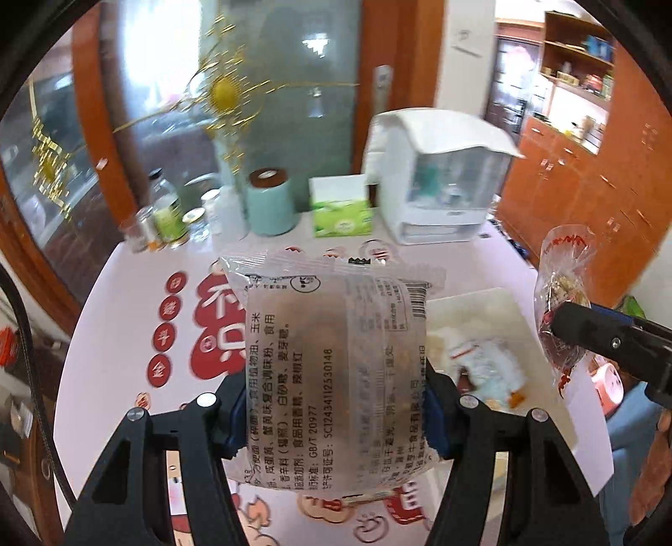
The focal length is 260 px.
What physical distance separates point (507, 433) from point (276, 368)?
0.079 meters

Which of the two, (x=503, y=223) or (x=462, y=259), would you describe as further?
(x=503, y=223)

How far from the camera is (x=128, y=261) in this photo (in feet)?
1.693

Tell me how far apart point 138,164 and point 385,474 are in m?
0.732

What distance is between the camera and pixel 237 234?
1.853 ft

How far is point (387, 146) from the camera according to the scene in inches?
19.04

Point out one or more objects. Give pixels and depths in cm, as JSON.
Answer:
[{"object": "tabletop", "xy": [126, 294], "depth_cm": 44.7}, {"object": "grey packet", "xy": [336, 349], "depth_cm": 8.6}]

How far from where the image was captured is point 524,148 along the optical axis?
140.8 centimetres

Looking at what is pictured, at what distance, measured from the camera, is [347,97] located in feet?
1.540

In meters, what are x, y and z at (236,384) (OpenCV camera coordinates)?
(-0.035, 0.035, 0.082)

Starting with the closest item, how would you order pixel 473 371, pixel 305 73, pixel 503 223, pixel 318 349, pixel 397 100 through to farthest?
pixel 318 349 → pixel 473 371 → pixel 305 73 → pixel 397 100 → pixel 503 223

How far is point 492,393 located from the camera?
0.289 m

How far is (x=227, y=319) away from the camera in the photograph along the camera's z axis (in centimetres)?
42.4

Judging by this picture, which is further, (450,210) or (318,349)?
(450,210)

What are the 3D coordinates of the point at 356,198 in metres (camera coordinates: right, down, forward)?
(0.049, -0.195, 0.557)

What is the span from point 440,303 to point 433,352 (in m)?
0.086

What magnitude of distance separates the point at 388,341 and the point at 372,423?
0.031 meters

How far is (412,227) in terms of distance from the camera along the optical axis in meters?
0.523
